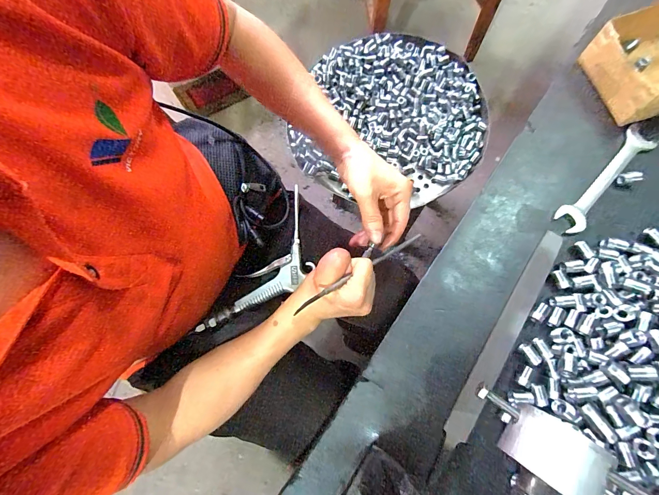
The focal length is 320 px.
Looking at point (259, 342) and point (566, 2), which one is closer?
point (259, 342)

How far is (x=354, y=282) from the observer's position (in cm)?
33.7

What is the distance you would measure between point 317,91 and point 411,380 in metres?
0.34

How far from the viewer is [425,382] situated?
1.083 ft

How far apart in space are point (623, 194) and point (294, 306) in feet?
1.35

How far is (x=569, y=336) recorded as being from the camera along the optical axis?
323 millimetres

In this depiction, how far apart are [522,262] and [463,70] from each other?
18.54 inches

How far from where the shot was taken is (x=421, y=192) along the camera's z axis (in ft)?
2.02

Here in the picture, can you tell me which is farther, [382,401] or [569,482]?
[382,401]

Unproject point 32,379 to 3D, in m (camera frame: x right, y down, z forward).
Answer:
(-0.184, 0.082, 0.196)

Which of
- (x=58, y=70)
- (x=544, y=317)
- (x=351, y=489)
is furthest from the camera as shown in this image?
(x=544, y=317)

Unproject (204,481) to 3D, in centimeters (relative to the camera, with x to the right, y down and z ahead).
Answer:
(-33.2, 62.1, 84.0)

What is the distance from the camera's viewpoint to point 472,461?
301 mm

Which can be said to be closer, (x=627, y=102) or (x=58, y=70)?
(x=58, y=70)

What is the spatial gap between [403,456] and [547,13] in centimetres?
156.0

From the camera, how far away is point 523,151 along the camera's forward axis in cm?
39.7

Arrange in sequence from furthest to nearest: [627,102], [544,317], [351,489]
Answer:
[627,102] > [544,317] > [351,489]

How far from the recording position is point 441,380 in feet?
1.08

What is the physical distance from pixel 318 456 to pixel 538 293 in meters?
0.29

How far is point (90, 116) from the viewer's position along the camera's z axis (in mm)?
194

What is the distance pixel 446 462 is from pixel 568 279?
23.0 cm

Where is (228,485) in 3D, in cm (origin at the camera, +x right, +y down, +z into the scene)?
(-26.5, 62.8, 83.3)

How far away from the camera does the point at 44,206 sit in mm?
174
